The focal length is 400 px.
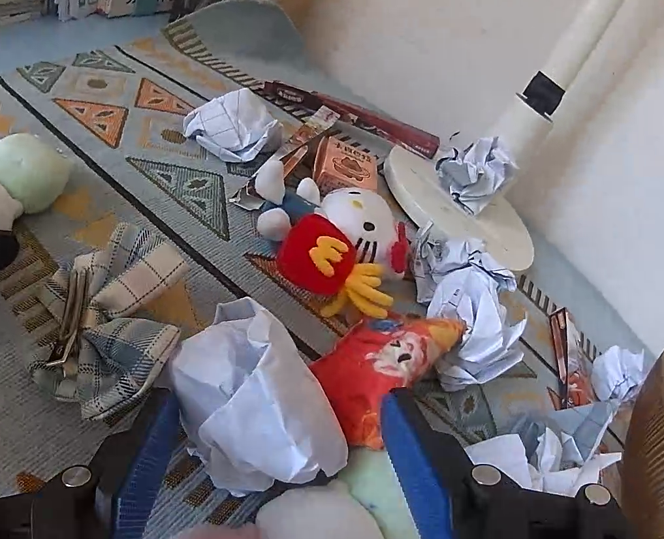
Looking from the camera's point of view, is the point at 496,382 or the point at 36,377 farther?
the point at 496,382

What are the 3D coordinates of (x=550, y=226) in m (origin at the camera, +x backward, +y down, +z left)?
(-0.401, -0.050, -0.245)

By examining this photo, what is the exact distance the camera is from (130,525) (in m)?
0.062

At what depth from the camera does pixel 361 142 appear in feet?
1.077

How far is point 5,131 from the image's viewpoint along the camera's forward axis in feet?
0.615

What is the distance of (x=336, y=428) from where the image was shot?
12.0cm

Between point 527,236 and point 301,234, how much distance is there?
0.857 feet

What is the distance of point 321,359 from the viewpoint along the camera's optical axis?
0.561ft

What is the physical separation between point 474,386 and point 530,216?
26.9 cm

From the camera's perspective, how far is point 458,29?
353 millimetres

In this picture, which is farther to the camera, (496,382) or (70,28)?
(70,28)

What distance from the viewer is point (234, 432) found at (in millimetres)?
103

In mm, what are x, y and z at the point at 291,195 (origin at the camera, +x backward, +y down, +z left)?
(-207, -39, 21)

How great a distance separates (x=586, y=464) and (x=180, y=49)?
473 millimetres

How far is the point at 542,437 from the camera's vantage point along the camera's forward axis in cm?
15.1

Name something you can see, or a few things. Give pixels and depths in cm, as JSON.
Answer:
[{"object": "red snack packet", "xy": [371, 365], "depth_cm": 15.0}, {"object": "crumpled paper ball", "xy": [260, 417], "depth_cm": 10.2}]

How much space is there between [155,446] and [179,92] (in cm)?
29.9

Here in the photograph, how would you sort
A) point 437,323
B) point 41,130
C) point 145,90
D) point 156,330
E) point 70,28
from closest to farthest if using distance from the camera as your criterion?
point 156,330, point 437,323, point 41,130, point 145,90, point 70,28
